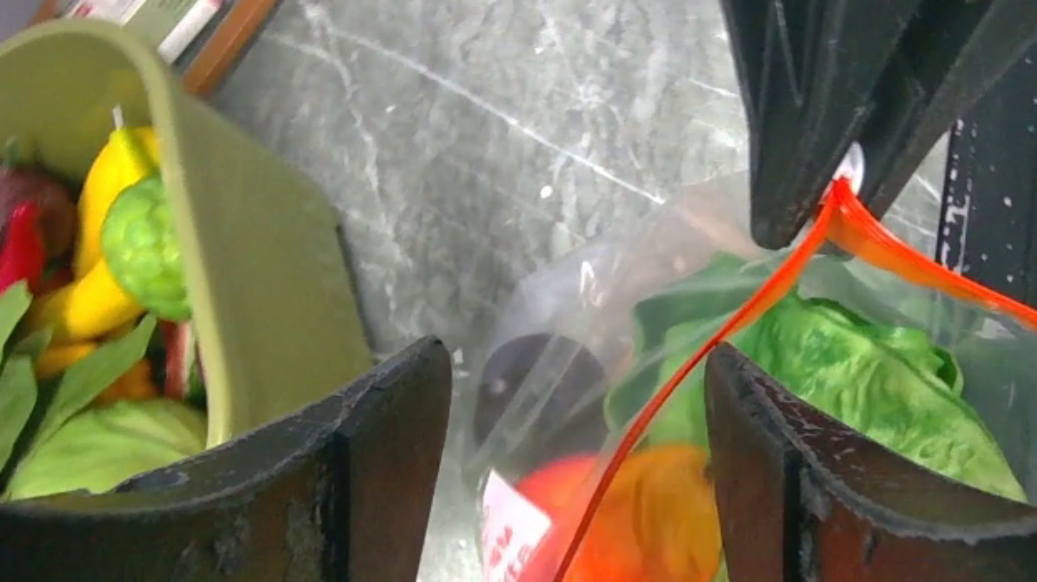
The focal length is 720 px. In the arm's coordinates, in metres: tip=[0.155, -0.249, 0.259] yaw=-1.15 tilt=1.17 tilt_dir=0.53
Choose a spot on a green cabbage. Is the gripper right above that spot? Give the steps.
Green cabbage: pixel (122, 439)
Where the gripper would land: (712, 426)
Error right in the image ≈ -0.273 m
Error up in the image ≈ -0.013 m
Image right, in the arm's axes = (cos(yaw), sin(yaw)) = (cos(-1.15), sin(-1.15)) = (0.408, -0.913)
Image up, in the arm's axes = (-sin(yaw), cos(yaw)) = (0.913, 0.408)
Move = error right * image right + error up * image up = -0.273 * (0.408, -0.913) + (-0.013) * (0.913, 0.408) = (-0.123, 0.244) m
Target = tip + move = (0.155, -0.249) + (-0.123, 0.244) = (0.032, -0.005) m
Length of the move = sqrt((-0.123)^2 + 0.244^2) = 0.273 m
Lined up (within 0.02 m)? 0.273 >= 0.02, so no
